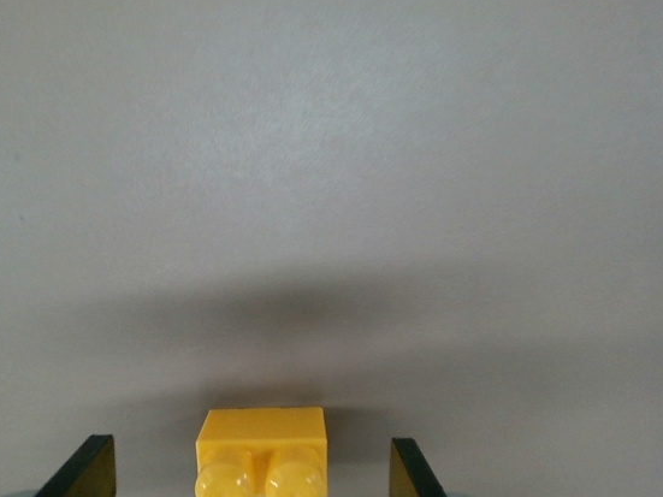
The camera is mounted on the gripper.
(1) Report the depth value at the yellow block.
Solution: 21.9 cm.
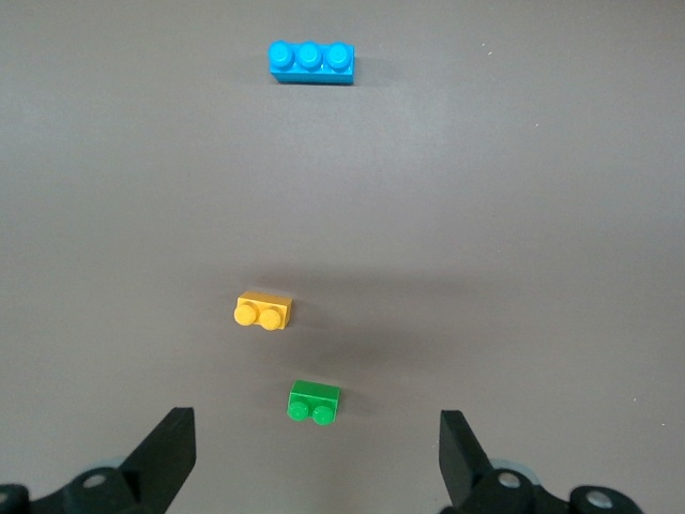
(2) Report the depth value at the green brick seen at (313, 401).
Solution: 52.9 cm.
